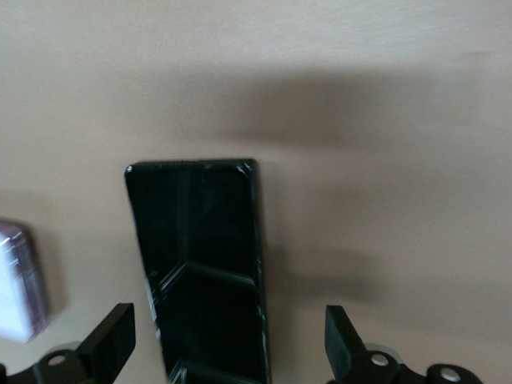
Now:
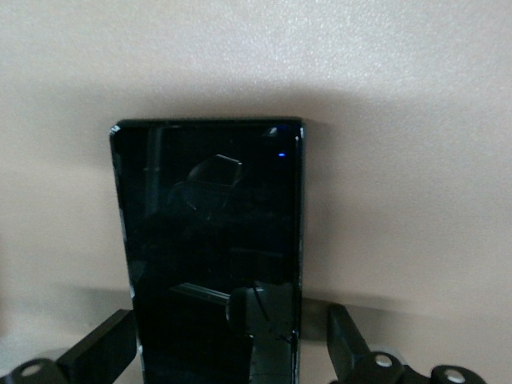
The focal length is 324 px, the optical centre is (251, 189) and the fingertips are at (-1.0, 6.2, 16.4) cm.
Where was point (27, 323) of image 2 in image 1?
[82, 292]
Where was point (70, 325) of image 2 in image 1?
[118, 292]
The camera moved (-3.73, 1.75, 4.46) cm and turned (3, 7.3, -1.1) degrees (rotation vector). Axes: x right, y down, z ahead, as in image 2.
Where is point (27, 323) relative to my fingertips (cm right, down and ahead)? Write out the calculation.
In image 1: (82, 292)
Lens distortion: small, but the parallax is too slight for a reliable depth
Depth by eye ≈ 15.9 cm
Right of the camera = (x - centre x) × depth / focal length = (27 - 251) × 15.9 / 324 = -11.0 cm
Down from the camera = (y - centre y) × depth / focal length = (323 - 189) × 15.9 / 324 = 6.6 cm
Offset = (right, down, depth) - fingertips = (-11.0, 6.6, 15.9) - (-1.0, 6.2, 16.4) = (-10.0, 0.4, -0.5) cm
If I closed now, would that point be between the fingertips? no
